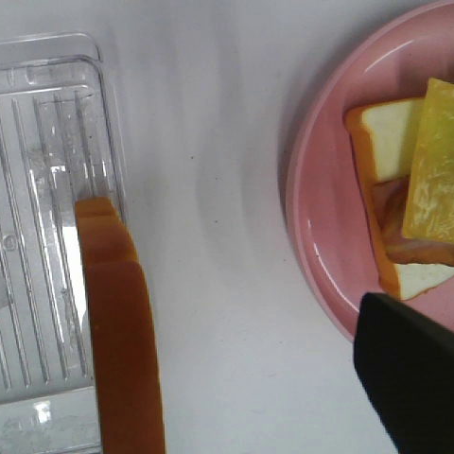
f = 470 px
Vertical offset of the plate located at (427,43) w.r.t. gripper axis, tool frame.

up 6.4 cm

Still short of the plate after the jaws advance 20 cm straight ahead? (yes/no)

no

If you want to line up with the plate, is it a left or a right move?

right

